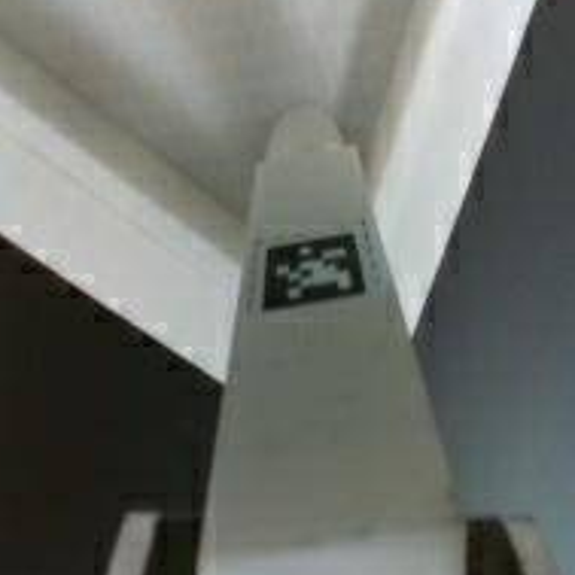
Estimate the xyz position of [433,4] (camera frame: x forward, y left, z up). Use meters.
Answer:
(0.149, -0.045, 0.049)

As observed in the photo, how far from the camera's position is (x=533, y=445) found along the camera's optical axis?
0.22m

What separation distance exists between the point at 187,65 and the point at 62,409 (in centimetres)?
10.3

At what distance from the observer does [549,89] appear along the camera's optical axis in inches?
7.10

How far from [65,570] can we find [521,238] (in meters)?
0.22

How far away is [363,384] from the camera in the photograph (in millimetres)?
73

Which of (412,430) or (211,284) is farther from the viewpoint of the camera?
(211,284)

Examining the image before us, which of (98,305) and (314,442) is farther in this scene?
(98,305)

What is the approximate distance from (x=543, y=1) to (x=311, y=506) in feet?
0.53

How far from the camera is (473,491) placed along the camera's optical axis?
0.22m

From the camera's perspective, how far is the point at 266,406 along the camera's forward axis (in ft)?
0.23

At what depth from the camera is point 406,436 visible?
65 mm

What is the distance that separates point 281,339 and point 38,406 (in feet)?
0.55

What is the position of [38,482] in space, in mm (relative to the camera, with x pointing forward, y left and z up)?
(220, 113, -50)

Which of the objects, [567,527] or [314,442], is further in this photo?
[567,527]

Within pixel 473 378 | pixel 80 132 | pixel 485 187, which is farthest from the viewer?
pixel 473 378

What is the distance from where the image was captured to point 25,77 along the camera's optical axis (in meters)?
0.17

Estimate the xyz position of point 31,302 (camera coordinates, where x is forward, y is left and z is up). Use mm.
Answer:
(198, 104, -4)

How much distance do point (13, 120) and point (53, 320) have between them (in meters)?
0.06

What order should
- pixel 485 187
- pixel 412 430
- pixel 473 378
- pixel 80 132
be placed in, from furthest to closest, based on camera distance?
1. pixel 473 378
2. pixel 485 187
3. pixel 80 132
4. pixel 412 430

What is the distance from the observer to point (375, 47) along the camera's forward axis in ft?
0.57

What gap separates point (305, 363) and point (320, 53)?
0.11 metres

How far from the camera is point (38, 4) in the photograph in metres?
0.17
